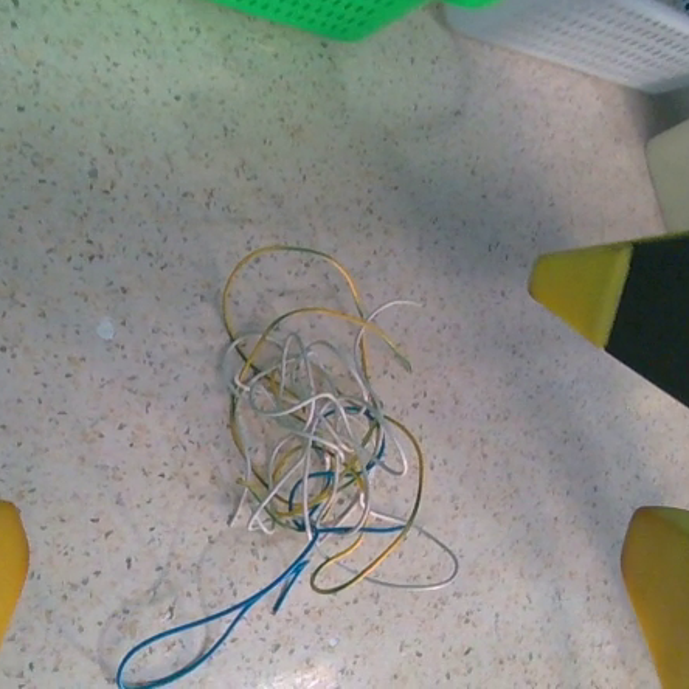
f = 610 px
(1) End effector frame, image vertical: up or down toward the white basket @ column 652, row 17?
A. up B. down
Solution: A
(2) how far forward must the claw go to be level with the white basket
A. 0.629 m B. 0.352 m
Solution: B
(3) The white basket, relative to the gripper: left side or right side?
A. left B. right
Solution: B
